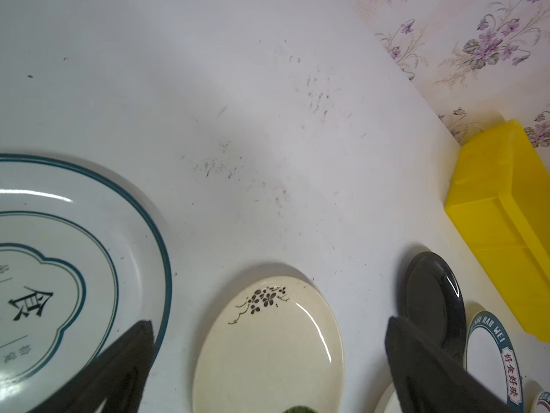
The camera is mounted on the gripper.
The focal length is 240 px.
The distance separating the teal-lined plate at [26, 267] from the fingertips is 171 millimeters.
